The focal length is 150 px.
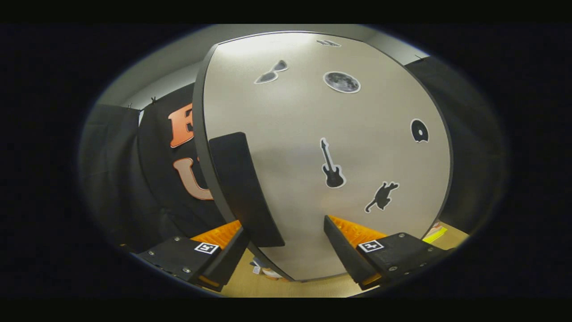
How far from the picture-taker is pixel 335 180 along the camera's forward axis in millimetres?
136

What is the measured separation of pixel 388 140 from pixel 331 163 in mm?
79

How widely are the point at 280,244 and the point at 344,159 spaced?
0.117m

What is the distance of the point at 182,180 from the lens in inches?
18.47

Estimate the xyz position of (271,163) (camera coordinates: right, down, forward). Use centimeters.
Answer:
(-1.5, -0.2, 13.2)

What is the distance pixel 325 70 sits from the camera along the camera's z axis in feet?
0.405

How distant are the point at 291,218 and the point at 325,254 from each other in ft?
0.274

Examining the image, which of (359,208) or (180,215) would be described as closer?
(359,208)

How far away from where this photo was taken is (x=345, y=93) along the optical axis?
0.126 m

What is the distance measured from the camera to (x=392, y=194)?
0.456ft

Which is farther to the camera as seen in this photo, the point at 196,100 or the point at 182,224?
the point at 182,224

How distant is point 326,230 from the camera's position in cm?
12.9

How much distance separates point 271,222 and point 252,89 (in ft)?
0.482

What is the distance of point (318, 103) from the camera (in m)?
0.127

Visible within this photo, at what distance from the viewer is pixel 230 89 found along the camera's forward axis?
0.122 metres

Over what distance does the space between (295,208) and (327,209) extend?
0.035m

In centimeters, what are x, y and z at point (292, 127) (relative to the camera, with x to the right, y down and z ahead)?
(0.5, -3.9, 12.8)

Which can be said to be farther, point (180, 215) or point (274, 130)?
point (180, 215)

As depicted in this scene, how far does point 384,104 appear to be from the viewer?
12.8 centimetres

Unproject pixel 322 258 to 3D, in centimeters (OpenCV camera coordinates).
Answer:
(4.8, 14.4, 15.0)

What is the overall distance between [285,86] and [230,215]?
15.8cm
